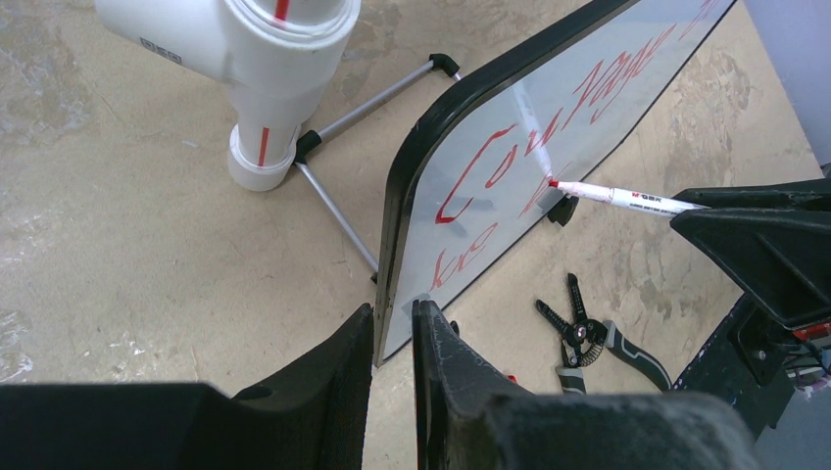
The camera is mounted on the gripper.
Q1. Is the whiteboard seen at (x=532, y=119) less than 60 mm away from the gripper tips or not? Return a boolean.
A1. False

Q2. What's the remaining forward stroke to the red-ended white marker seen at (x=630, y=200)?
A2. 8.3 cm

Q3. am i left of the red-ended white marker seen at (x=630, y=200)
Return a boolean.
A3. True

